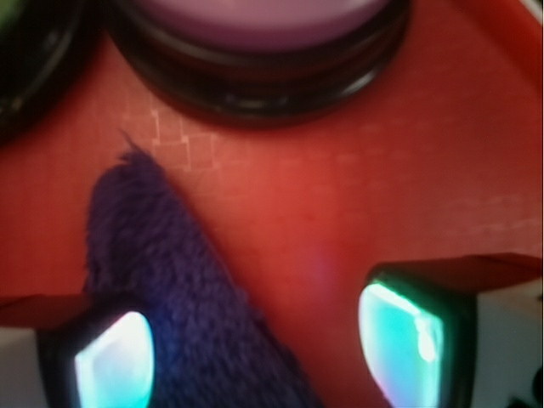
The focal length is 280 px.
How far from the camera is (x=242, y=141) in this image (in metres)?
0.09

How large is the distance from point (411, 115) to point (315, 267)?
62 mm

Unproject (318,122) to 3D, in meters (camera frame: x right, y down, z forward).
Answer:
(0.020, -0.029, 0.094)

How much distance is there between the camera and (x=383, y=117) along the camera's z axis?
94mm

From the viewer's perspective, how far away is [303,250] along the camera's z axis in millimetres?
92

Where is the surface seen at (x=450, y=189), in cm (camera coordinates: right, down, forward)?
(6.6, -0.6, 9.3)

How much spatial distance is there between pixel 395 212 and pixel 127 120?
3.79 inches

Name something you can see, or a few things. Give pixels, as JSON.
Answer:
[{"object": "pink-topped button", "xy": [263, 18]}, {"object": "cloth", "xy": [170, 280]}]

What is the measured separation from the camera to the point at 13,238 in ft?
0.30

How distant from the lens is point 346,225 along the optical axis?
0.09m

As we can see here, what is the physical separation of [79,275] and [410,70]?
5.27 inches

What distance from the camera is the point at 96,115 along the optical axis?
94mm

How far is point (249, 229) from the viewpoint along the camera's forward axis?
92 mm

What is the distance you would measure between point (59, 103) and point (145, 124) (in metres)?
0.03

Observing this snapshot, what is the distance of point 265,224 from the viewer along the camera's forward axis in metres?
0.09
